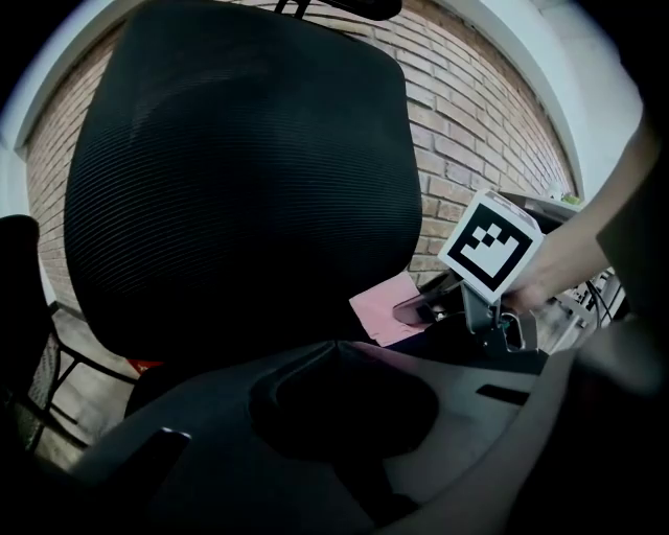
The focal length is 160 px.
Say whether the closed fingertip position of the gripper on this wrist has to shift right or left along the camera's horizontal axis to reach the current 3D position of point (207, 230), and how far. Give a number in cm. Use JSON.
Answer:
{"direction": "left", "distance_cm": 12.3}

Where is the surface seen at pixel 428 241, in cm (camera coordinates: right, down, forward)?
(29.3, -6.9, 44.9)

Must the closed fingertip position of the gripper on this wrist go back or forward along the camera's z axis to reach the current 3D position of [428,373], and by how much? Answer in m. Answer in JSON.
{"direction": "back", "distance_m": 0.057}

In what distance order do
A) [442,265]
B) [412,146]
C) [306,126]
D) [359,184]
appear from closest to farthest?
[306,126], [359,184], [412,146], [442,265]

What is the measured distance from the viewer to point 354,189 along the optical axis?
184 mm

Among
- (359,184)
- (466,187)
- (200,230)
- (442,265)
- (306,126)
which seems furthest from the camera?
(442,265)

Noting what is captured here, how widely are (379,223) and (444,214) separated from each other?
0.359 meters

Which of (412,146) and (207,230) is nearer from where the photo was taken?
(207,230)

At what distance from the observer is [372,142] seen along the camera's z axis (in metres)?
0.182

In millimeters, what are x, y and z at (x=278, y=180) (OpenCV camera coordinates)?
(-55, -83, 140)

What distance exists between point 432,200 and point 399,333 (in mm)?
390

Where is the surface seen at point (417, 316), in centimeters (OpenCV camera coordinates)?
(10.2, 6.4, 17.5)

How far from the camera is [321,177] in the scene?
160mm

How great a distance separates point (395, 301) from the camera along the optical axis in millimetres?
227

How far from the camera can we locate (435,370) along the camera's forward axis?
0.175ft

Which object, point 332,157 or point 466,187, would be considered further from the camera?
point 466,187

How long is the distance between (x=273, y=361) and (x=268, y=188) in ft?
0.473

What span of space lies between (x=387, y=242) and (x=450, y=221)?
36.7cm

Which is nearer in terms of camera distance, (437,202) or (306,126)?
(306,126)

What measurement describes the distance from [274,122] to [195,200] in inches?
4.24

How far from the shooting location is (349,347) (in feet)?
0.307

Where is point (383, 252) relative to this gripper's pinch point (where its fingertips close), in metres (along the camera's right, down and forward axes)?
(0.066, -0.071, 0.124)

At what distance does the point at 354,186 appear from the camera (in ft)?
0.599

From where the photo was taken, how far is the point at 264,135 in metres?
0.122

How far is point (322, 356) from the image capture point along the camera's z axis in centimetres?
8.7

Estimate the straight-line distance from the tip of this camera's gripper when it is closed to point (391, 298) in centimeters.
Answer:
14.6

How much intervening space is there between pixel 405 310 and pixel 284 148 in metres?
0.235
